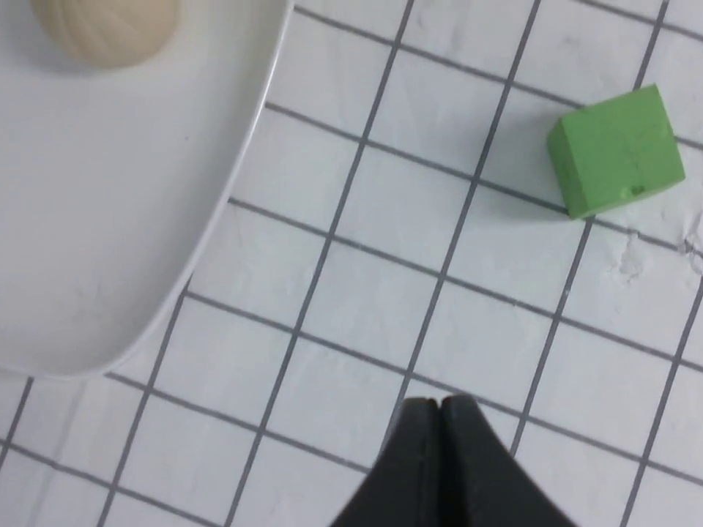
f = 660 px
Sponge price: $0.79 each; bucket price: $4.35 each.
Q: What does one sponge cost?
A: One sponge costs $0.79.
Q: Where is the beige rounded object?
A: The beige rounded object is in the white dish at the upper left.
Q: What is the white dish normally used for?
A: Holding or serving food
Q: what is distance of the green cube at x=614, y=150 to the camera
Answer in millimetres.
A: ~218 mm
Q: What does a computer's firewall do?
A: A firewall filters network traffic to block unwanted connections.
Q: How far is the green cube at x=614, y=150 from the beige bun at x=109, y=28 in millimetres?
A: ~184 mm
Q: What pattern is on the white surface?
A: A grid of dark lines
